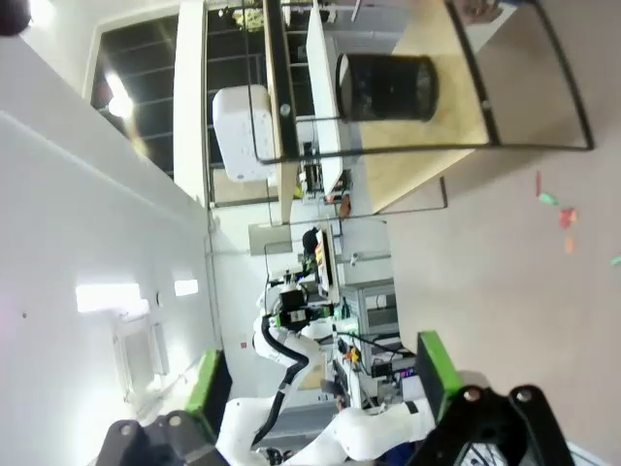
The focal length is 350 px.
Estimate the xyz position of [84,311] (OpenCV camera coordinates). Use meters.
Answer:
(-1.596, 0.499, 2.069)

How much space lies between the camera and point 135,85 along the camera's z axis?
16.949 feet

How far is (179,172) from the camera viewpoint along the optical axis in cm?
520.6

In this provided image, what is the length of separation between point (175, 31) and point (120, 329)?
17.820 feet

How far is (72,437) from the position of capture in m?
1.543

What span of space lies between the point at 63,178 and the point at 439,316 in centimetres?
243.0

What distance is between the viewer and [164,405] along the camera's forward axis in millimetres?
3010

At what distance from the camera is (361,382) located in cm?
219.0

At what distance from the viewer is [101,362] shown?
84.23 inches

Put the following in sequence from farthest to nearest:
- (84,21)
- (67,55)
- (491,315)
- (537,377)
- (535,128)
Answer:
(84,21) > (67,55) > (491,315) > (537,377) > (535,128)

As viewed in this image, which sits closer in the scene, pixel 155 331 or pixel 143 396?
pixel 143 396

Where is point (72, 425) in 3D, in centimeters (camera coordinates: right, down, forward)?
(-148.5, 115.1, 158.3)

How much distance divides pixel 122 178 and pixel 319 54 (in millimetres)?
2093

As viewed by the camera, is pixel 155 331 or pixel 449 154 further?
pixel 155 331

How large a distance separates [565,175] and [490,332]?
328mm

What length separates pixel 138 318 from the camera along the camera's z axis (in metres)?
2.892

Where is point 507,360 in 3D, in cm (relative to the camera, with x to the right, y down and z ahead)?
(33.4, 20.5, 50.5)

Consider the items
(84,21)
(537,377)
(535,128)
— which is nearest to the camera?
(535,128)

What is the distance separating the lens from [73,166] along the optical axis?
82.88 inches

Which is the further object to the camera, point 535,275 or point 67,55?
point 67,55

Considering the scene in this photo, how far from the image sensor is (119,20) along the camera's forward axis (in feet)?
17.448

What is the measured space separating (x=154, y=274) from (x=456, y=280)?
3377 mm

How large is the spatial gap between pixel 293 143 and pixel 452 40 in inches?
7.87
